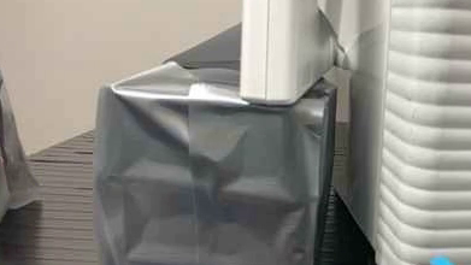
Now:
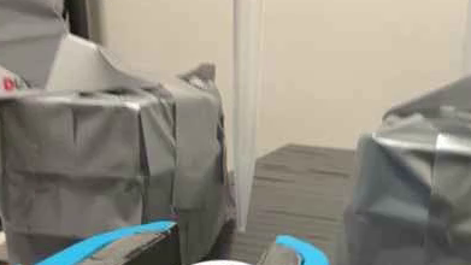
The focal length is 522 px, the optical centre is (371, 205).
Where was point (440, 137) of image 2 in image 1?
[194, 87]
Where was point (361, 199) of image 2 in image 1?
[113, 164]
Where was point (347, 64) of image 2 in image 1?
[194, 26]
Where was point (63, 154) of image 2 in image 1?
out of view
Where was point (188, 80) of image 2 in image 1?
out of view
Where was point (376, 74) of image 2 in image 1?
hidden
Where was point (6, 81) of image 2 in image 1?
out of view
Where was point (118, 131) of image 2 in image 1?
out of view
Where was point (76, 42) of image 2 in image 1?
out of view
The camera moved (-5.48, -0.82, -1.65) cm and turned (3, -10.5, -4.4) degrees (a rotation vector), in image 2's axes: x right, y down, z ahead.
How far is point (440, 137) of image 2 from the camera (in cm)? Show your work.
In image 1: (194, 87)
Lens distortion: small
With the camera's turn undone = (194, 87) rotated by (-3, 10.5, 4.4) degrees = (305, 111)
Disparity in x = 305 − 440 = -135 px
Pixels from centre = 305 − 371 = -66 px
Depth = (focal length × move right − pixels from centre × move ahead) / disparity = (522 × (-5.48) − (-66) × (-1.65)) / (-135) = (-2860.56 − 108.9) / (-135) = -2969.46 / (-135) = 22.0 cm
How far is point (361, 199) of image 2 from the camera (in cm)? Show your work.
In image 1: (113, 164)
Lens distortion: small
With the camera's turn undone = (113, 164) rotated by (-3, 10.5, 4.4) degrees = (226, 179)
Disparity in x = 226 − 361 = -135 px
Pixels from centre = 226 − 371 = -145 px
Depth = (focal length × move right − pixels from centre × move ahead) / disparity = (522 × (-5.48) − (-145) × (-1.65)) / (-135) = (-2860.56 − 239.25) / (-135) = -3099.81 / (-135) = 23.0 cm
